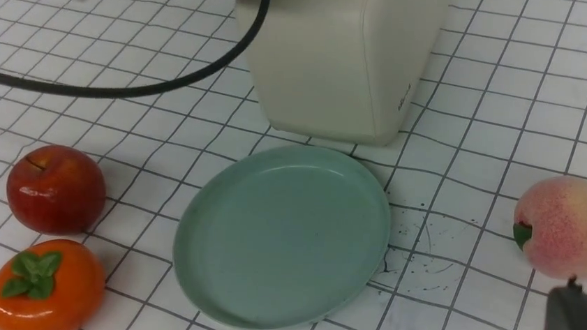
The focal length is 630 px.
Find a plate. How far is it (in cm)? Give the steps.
Position in the image: (282, 236)
Edge pixels: (173, 262), (390, 214)
Size in the image = sqrt((390 - 173)^2 + (262 - 214)^2) = 222 px
Real size ≈ 18.7 cm
Distance from the camera = focal length * real size / size in the image = 630 * 18.7 / 222 = 53.1 cm
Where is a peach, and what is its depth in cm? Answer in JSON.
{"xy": [570, 222], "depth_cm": 44.2}
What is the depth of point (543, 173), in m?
0.559
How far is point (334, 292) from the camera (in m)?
0.507
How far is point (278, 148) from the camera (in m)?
0.602
